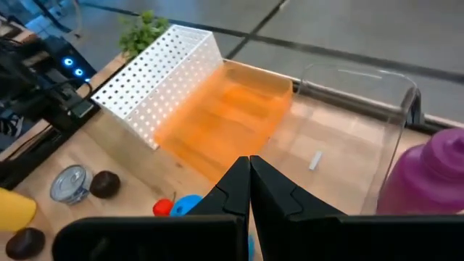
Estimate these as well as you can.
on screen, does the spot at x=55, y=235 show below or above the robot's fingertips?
below
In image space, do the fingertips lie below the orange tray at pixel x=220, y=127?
yes
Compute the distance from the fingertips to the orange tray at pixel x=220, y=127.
roughly 0.427 m
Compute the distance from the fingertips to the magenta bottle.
roughly 0.222 m
